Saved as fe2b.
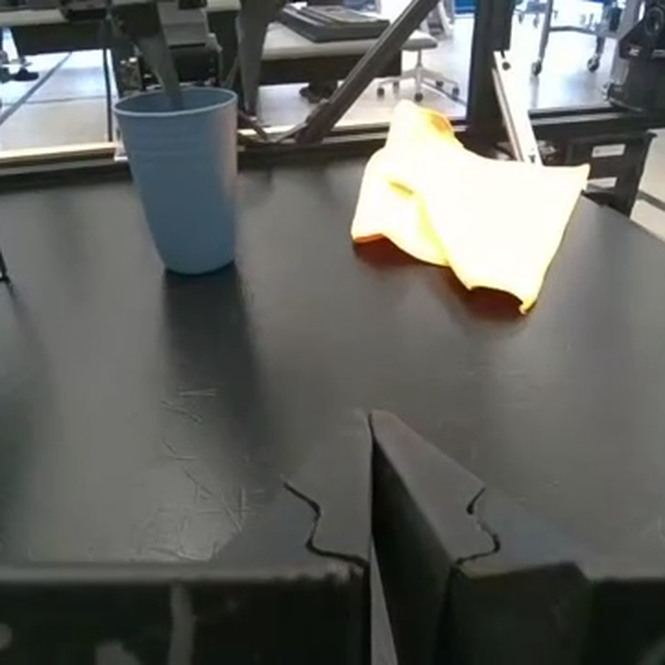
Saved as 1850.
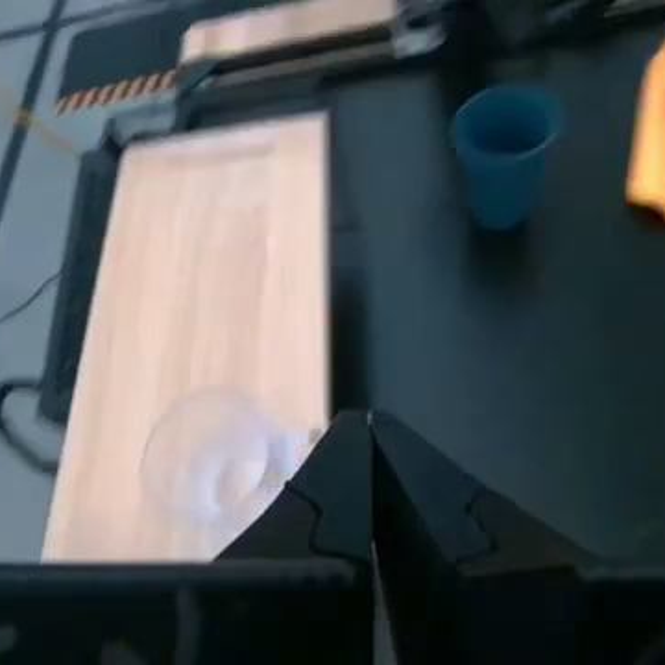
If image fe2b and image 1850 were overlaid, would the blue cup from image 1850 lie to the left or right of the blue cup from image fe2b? right
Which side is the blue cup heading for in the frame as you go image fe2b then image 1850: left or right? right
